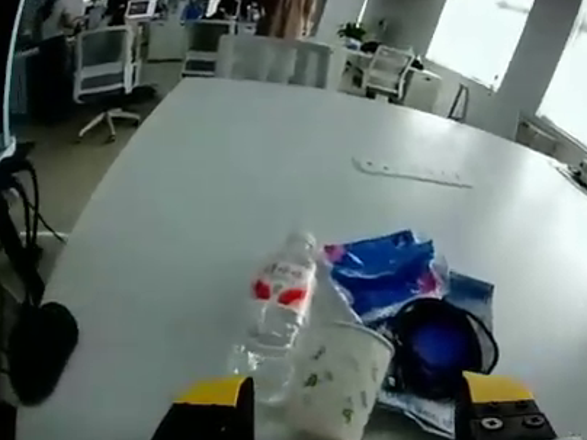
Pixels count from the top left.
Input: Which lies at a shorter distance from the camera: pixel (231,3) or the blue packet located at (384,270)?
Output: The blue packet located at (384,270).
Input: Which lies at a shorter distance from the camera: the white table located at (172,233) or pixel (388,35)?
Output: The white table located at (172,233).
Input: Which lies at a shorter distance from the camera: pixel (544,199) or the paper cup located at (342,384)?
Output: The paper cup located at (342,384).
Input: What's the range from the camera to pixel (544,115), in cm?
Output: Roughly 206.1cm from the viewpoint.
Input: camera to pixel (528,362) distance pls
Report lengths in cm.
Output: I'd estimate 24.9cm.
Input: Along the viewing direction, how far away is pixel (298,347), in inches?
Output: It's roughly 9.9in from the lens.
